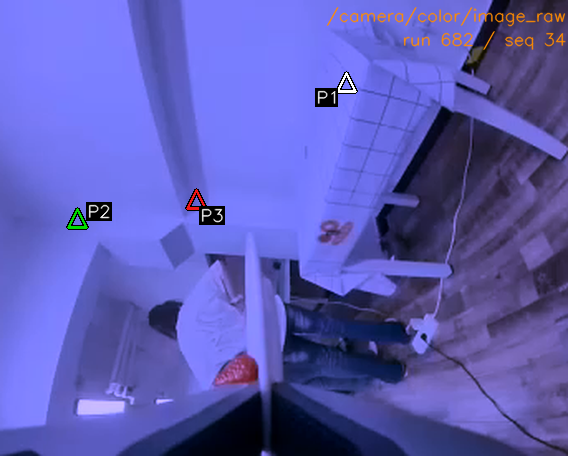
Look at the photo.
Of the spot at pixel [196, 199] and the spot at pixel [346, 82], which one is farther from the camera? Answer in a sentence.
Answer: The spot at pixel [196, 199] lies farther out.
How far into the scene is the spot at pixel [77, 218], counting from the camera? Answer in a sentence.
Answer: That's 60.8 inches.
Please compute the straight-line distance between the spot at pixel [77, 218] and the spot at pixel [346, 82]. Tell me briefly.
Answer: Approximately 77.6 inches.
